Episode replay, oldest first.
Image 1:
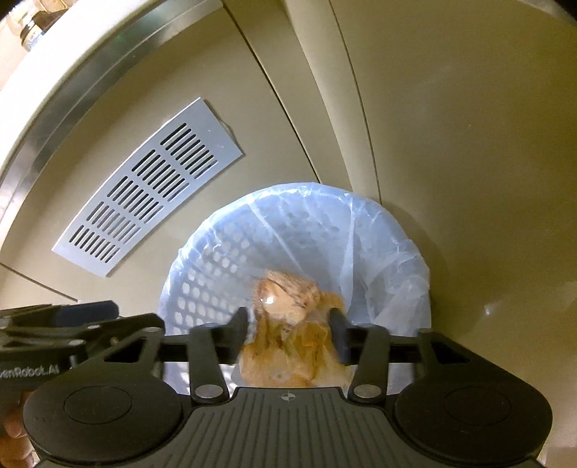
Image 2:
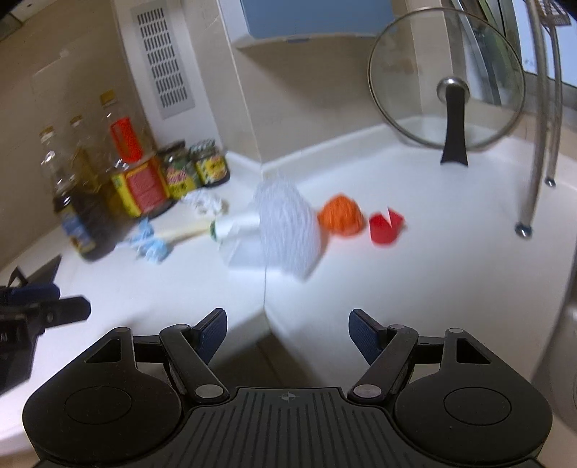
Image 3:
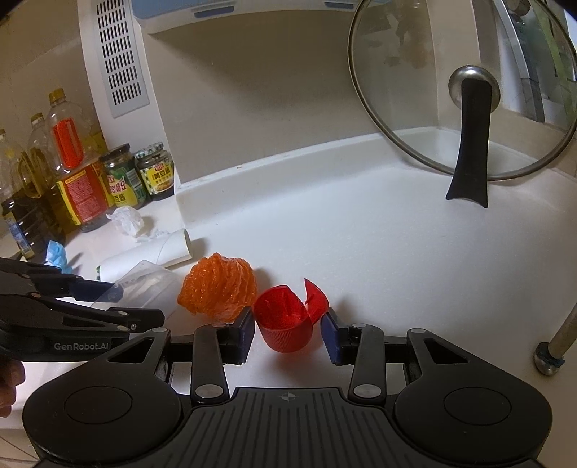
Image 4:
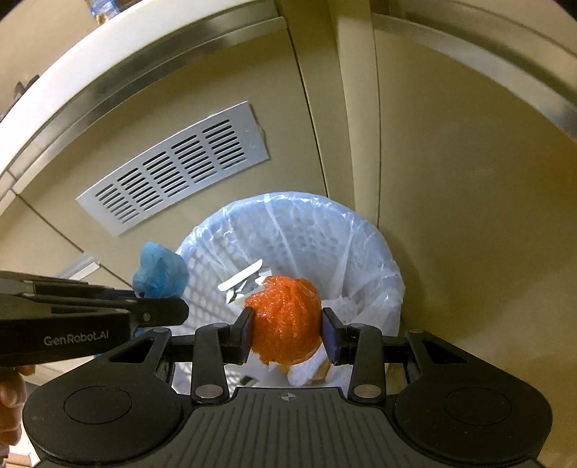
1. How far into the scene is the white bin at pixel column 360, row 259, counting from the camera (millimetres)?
261
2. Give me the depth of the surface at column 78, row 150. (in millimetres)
199
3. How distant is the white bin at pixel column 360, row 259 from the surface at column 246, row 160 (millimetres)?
167
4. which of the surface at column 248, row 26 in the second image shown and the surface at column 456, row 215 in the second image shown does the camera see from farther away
surface at column 456, row 215 in the second image shown
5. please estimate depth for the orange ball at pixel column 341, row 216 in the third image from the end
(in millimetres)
305
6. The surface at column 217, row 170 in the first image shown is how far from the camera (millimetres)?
263
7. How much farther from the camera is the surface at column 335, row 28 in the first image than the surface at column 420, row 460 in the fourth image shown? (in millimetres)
104
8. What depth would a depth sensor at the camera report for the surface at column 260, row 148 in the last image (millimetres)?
286
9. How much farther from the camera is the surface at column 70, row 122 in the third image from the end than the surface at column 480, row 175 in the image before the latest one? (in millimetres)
149
